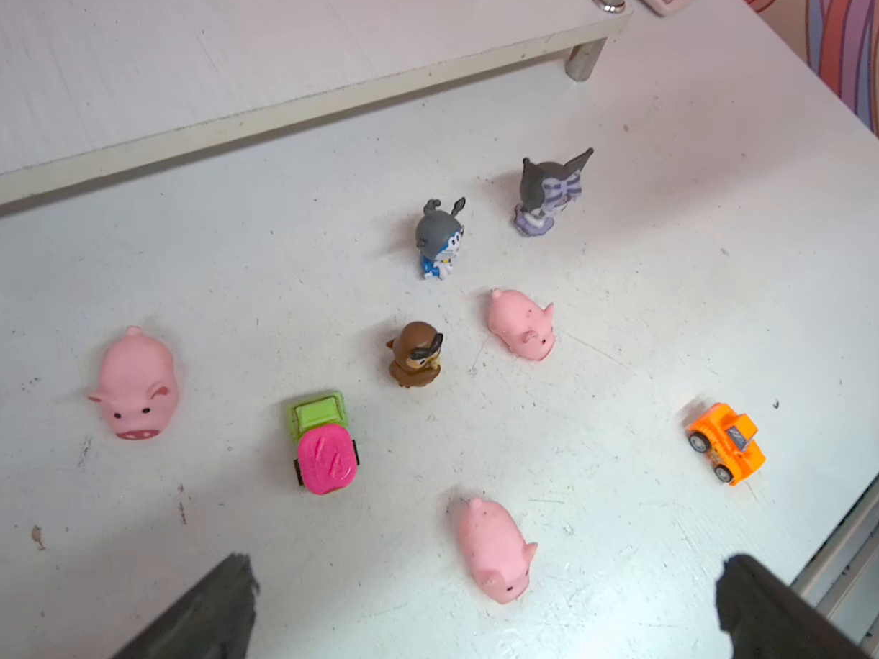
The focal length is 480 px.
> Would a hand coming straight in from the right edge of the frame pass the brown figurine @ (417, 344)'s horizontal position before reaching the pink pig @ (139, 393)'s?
Yes.
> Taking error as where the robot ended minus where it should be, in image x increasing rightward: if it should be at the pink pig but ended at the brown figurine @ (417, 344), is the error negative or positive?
Positive.
